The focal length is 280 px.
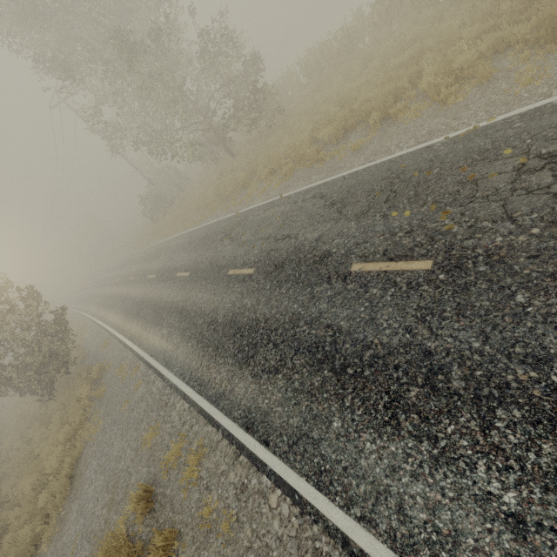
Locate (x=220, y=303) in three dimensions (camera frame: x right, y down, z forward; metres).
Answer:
(-1.76, 0.75, 8.45)

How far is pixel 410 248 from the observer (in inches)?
190

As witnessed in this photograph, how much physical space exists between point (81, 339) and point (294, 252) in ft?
69.0

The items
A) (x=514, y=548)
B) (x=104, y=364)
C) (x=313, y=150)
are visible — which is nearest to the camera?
(x=514, y=548)

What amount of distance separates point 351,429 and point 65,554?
28.5 feet

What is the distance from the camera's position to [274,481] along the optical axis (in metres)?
4.21

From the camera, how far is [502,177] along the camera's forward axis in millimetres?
4469

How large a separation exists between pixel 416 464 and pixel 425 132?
7.35 metres

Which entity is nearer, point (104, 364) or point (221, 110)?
point (104, 364)

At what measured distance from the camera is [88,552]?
6453mm

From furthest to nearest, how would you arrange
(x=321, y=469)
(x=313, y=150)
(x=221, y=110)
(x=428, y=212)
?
(x=221, y=110)
(x=313, y=150)
(x=428, y=212)
(x=321, y=469)

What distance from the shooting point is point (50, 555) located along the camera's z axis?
24.4 ft

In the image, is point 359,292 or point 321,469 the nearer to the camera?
point 321,469

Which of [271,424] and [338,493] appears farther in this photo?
[271,424]

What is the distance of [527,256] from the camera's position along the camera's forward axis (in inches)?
138

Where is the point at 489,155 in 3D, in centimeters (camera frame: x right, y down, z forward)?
(375, -219, 495)

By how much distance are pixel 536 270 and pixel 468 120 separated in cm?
461

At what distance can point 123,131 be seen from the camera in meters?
19.0

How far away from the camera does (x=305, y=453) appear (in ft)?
13.2

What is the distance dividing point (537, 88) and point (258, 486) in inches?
350

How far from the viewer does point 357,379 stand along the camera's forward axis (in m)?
4.10

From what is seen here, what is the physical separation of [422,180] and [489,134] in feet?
4.44

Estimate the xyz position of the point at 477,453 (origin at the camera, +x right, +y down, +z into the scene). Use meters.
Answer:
(1.99, 1.76, 2.79)
